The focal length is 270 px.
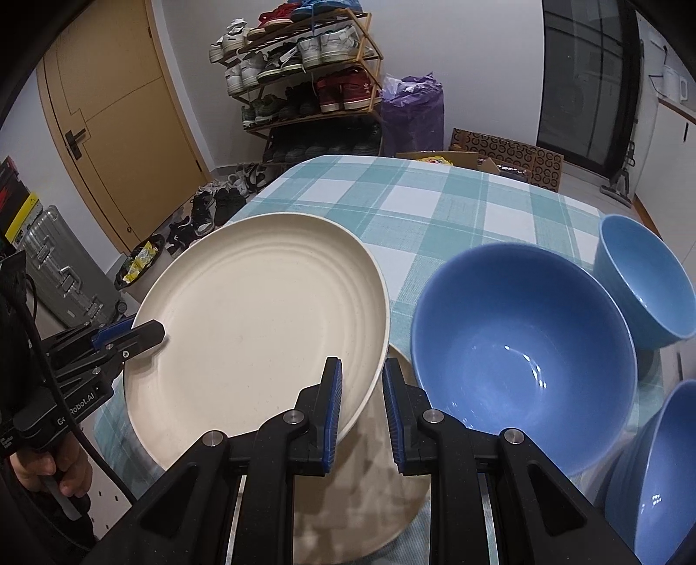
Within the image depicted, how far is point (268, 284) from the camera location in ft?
0.616

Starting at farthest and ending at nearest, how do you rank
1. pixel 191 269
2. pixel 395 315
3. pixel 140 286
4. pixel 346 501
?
pixel 140 286, pixel 395 315, pixel 191 269, pixel 346 501

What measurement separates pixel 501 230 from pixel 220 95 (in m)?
1.868

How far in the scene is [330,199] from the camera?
1.334 feet

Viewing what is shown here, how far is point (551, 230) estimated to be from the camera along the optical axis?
30.5cm

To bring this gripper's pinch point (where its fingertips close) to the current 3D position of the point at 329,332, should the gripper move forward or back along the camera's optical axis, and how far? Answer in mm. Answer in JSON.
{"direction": "forward", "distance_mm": 31}

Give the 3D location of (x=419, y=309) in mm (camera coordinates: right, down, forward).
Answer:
(35, 5, 156)

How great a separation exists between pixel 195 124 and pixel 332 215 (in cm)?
198.3

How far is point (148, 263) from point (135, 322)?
29.83 inches

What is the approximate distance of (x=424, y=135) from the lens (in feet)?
2.622

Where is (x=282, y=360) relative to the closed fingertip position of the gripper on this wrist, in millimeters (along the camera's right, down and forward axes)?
(-49, 0, 26)

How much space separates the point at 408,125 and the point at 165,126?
1724 millimetres

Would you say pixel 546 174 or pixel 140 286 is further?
pixel 546 174

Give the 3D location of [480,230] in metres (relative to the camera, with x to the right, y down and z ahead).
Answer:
(0.158, -0.094, 0.319)

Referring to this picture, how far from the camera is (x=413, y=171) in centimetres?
43.5

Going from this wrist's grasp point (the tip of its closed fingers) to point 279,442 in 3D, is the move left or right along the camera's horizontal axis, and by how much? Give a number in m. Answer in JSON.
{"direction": "left", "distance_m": 0.024}

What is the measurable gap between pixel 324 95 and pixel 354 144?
251 millimetres

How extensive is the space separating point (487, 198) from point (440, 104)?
0.684 metres

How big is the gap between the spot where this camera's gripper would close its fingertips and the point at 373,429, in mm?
82

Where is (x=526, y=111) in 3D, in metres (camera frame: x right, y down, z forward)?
(0.653, -0.750, 0.700)

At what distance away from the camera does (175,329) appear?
17.4cm

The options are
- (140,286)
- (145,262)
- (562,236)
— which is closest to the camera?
(562,236)

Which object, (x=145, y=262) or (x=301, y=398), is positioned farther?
(x=145, y=262)

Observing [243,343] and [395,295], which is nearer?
[243,343]

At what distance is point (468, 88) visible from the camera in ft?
2.424

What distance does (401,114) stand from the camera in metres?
0.692

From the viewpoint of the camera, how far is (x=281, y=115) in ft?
2.918
